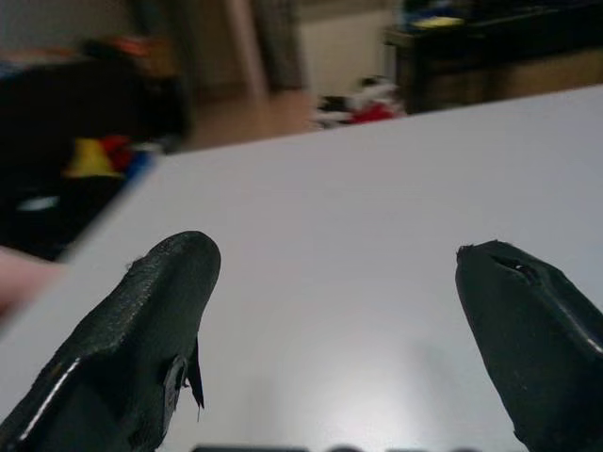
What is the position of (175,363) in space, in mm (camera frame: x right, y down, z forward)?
(-25, 26, 74)

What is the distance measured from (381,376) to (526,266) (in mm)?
157

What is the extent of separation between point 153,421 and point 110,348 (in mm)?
19

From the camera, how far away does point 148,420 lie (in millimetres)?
67

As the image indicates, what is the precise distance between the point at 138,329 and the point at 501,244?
79 mm

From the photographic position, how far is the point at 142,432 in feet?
0.216

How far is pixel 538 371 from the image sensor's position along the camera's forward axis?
68 mm

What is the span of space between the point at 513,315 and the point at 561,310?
0.010 m

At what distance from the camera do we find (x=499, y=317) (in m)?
0.080

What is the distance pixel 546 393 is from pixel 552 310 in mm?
14

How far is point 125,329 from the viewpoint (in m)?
0.060

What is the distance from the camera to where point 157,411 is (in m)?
0.069

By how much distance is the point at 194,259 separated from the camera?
8.5cm

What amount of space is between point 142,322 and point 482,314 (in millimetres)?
71

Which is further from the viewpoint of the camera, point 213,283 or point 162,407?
point 213,283

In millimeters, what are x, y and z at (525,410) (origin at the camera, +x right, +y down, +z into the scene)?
(42, 35, 72)

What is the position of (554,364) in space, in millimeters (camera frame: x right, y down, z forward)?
(43, 24, 65)

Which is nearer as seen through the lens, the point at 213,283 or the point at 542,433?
the point at 542,433

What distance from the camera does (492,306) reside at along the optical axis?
0.083 metres

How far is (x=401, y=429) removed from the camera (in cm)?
18.8
